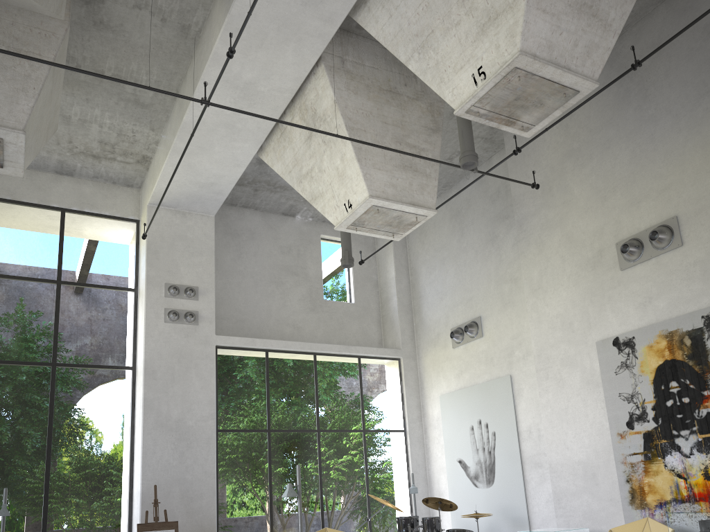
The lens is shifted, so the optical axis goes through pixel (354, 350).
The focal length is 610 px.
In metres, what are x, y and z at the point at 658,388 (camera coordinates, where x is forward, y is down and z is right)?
(8.72, 0.55, 4.34)

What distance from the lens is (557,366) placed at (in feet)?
34.1

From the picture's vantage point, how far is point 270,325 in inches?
555

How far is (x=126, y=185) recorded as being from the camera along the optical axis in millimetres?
13224

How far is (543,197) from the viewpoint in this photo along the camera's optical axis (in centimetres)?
1096

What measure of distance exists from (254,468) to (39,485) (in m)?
8.79

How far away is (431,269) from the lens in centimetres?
1463

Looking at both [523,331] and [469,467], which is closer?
[523,331]

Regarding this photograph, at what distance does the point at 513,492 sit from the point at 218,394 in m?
21.6

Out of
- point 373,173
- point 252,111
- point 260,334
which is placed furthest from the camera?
point 260,334

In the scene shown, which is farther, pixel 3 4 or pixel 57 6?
pixel 3 4

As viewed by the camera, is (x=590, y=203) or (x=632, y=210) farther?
(x=590, y=203)

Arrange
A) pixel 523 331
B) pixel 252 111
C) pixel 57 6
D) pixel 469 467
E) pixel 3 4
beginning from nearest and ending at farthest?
1. pixel 57 6
2. pixel 3 4
3. pixel 252 111
4. pixel 523 331
5. pixel 469 467

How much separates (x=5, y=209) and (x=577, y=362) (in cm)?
2380

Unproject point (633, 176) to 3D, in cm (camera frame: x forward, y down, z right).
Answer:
(933, -267, 427)

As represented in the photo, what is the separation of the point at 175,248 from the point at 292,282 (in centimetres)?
308

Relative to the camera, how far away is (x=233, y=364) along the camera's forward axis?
32689mm

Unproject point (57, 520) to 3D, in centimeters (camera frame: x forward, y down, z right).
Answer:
(2198, 614, -1072)

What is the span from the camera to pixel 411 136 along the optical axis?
9.37 metres

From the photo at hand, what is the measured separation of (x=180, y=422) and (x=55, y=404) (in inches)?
649

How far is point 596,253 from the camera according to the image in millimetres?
9847

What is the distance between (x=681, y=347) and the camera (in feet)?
27.7

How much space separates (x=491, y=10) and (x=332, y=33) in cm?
269
